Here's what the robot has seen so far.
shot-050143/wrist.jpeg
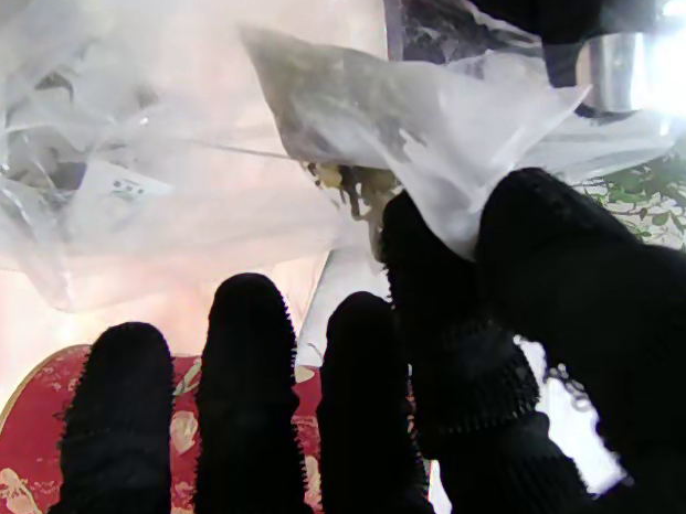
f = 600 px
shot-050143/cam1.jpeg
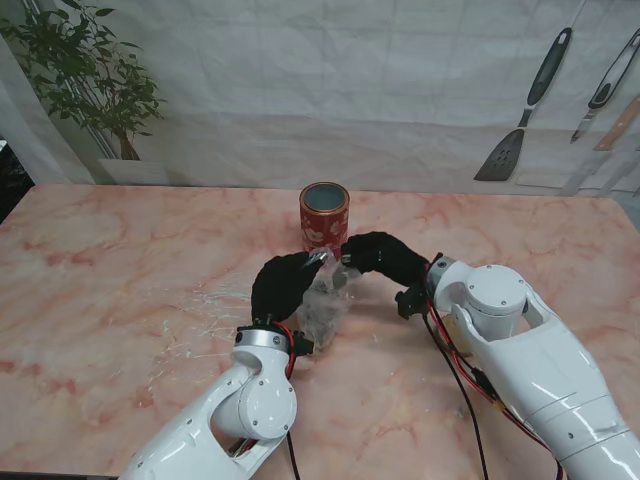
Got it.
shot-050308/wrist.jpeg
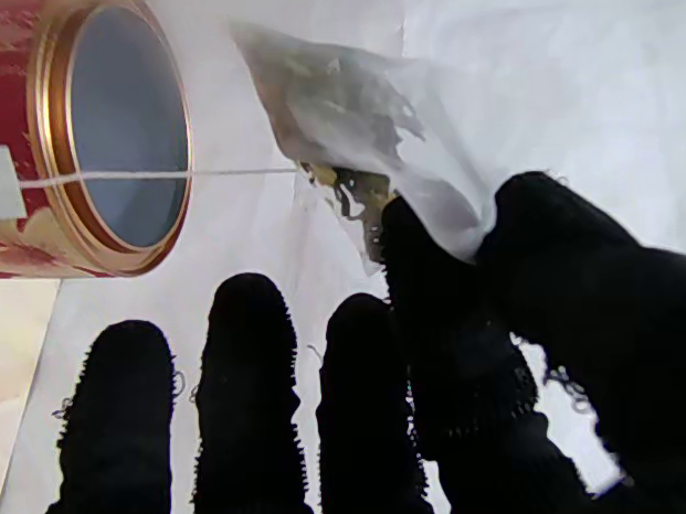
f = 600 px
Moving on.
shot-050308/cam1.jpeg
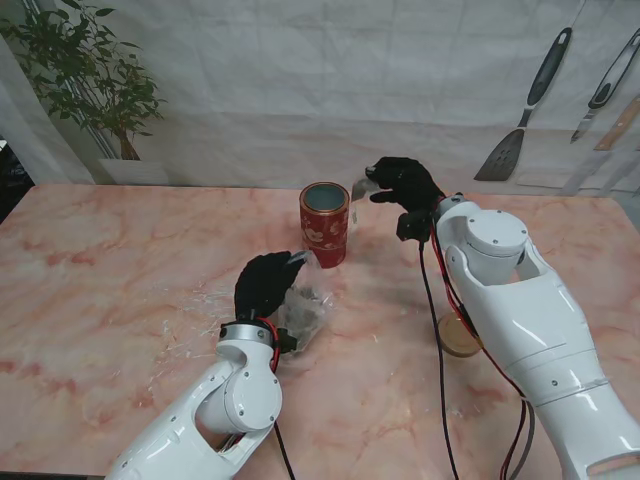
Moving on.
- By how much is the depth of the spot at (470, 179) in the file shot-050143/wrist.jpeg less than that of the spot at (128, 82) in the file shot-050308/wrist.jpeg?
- 11.6 cm.
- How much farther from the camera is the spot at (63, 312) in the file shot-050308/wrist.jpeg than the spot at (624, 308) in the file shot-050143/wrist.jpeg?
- 38.1 cm.
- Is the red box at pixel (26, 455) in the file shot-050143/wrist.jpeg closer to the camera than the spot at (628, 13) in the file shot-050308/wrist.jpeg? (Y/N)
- Y.
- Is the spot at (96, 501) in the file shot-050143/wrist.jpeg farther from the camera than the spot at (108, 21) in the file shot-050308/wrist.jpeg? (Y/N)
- N.
